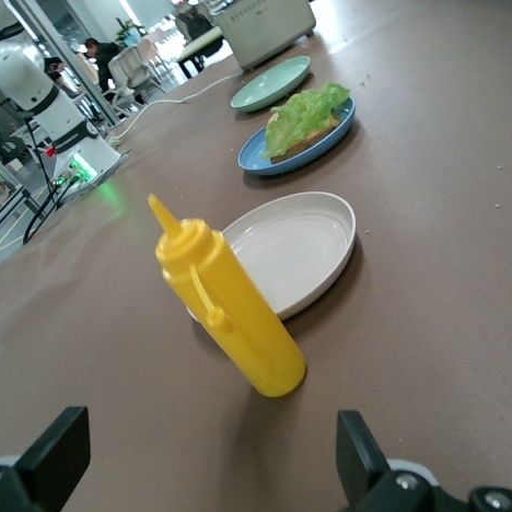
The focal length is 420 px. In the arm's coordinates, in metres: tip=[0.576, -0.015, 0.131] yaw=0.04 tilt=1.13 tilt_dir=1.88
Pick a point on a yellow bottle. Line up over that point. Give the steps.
Yellow bottle: at (204, 272)
Where the gripper would land: below the image
Gap right in the image ≈ -0.016 m
Gap up in the image ≈ 0.108 m
Image right, in the arm's axes = (cos(yaw), sin(yaw)) = (cos(0.04), sin(0.04)) = (0.999, 0.040)
Image up, in the arm's axes = (-sin(yaw), cos(yaw)) = (-0.040, 0.999)
Move = gap right * image right + gap up * image up = -0.016 * (0.999, 0.040) + 0.108 * (-0.040, 0.999) = (-0.020, 0.107) m
Goal = tip + move = (0.576, -0.015) + (-0.020, 0.107) = (0.556, 0.092) m
Length of the move = sqrt((-0.020)^2 + 0.107^2) = 0.109 m
Lined up before the move (within 0.02 m)? 0.109 >= 0.02, so no
